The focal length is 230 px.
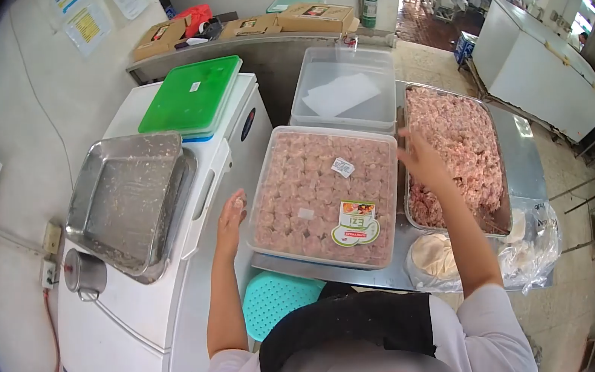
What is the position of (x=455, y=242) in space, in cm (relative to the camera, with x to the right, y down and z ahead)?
(28.8, 10.1, 34.3)

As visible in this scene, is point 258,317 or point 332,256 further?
point 258,317

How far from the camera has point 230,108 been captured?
603mm

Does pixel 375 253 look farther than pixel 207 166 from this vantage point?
No

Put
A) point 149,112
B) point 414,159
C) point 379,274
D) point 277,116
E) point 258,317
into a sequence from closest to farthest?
point 414,159, point 379,274, point 149,112, point 258,317, point 277,116

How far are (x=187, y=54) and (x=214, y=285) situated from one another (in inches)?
38.28

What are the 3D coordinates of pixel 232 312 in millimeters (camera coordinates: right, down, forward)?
(-124, 234, 375)

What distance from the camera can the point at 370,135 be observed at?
52.4cm

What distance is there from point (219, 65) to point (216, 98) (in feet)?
0.523

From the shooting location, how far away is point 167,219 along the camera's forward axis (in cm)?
45.0

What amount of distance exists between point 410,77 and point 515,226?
1.847 metres

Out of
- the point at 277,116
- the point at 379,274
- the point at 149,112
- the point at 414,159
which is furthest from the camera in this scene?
the point at 277,116

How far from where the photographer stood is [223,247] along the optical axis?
418 millimetres

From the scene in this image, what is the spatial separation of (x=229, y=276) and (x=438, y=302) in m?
0.370

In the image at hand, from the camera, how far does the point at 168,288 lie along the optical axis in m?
0.428

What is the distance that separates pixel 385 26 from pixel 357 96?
71.75 inches

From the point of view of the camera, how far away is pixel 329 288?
0.734m

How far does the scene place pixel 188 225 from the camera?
0.488 meters

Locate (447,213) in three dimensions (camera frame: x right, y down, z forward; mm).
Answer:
(270, 48, 353)

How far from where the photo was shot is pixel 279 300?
0.742m

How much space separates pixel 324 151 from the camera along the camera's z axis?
0.521m

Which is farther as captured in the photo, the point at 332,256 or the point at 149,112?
the point at 149,112

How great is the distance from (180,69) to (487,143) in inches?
40.91
